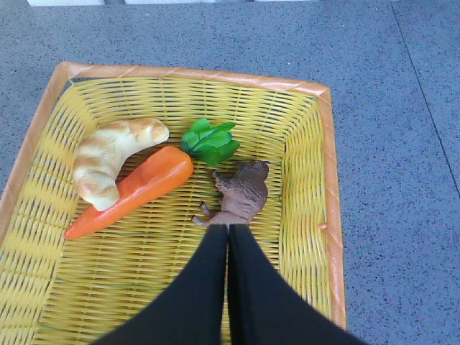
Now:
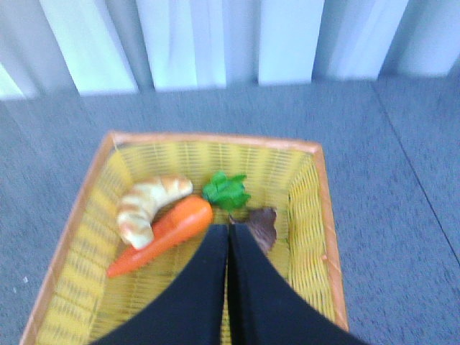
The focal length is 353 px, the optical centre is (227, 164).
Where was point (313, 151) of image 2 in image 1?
[318, 93]
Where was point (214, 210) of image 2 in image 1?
[195, 162]
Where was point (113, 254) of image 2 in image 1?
[73, 211]
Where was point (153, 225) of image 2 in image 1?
[119, 181]
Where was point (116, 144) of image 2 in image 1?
[71, 77]
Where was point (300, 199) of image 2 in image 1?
[298, 152]
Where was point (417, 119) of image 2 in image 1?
[442, 53]
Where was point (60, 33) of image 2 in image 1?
out of view
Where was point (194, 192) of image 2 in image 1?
[171, 140]
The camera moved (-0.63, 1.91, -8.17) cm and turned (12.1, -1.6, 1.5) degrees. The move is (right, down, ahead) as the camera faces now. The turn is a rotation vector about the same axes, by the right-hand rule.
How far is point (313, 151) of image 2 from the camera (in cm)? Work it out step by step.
In image 1: (318, 93)
Lens distortion: small
Without the rotation = (318, 93) rotated by (-12.1, 1.6, -1.5) degrees = (326, 166)
Shift in y = 166 - 151 = 15 px
Pixels from centre = 166 - 164 = 2 px
Depth = (focal length * move down - pixels from centre * move ahead) / shift = (353 * 1.91 - 2 * (-8.17)) / 15 = (674.23 - (-16.34)) / 15 = 690.57 / 15 = 46.0 cm
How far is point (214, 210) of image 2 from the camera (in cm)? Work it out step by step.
In image 1: (195, 162)
Lens distortion: small
Without the rotation = (195, 162) rotated by (-12.1, 1.6, -1.5) degrees = (205, 238)
Shift in y = 238 - 210 = 28 px
Pixels from centre = 238 - 164 = 74 px
Depth = (focal length * move down - pixels from centre * move ahead) / shift = (353 * 1.91 - 74 * (-8.17)) / 28 = (674.23 - (-604.58)) / 28 = 1278.81 / 28 = 45.7 cm
